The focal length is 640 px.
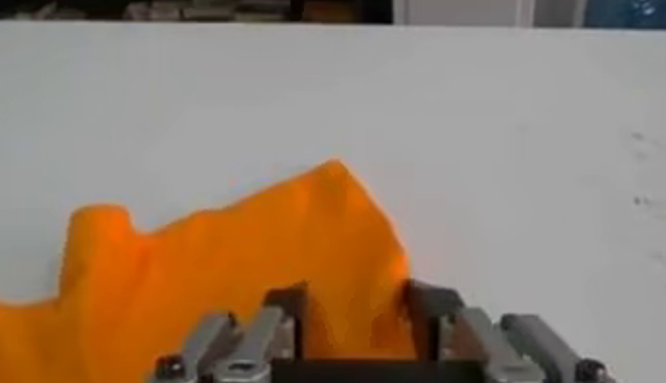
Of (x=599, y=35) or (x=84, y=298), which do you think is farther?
(x=599, y=35)

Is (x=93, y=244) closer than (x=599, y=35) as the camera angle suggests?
Yes

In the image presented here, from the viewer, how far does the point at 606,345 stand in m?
0.210

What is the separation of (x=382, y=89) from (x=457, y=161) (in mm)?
73

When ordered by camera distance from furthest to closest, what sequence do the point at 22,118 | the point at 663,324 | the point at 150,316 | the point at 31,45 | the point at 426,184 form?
1. the point at 31,45
2. the point at 22,118
3. the point at 426,184
4. the point at 150,316
5. the point at 663,324

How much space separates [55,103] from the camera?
36.5 centimetres

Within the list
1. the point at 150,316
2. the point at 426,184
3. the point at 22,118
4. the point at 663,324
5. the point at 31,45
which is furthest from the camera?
the point at 31,45

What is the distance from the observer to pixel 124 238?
0.252m

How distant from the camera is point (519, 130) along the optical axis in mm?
301

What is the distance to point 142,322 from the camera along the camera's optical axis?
23.5cm

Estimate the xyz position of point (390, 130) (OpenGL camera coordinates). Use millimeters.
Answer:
(28, 30, -311)

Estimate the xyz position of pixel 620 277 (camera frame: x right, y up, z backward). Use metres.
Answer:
(0.103, -0.031, -0.230)

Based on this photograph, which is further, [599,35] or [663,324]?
[599,35]

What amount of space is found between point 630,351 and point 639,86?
0.538 feet

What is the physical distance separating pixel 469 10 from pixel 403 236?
1196 millimetres

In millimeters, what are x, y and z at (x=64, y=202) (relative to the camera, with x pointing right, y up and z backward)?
(-125, -5, -295)

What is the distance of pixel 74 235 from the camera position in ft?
0.802

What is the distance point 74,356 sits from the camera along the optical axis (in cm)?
22.0

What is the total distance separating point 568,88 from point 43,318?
0.264m

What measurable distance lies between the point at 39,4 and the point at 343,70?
1.977 meters

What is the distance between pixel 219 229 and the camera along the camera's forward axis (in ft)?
0.868

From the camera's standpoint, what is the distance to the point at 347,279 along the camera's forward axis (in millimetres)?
241

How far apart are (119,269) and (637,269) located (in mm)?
192
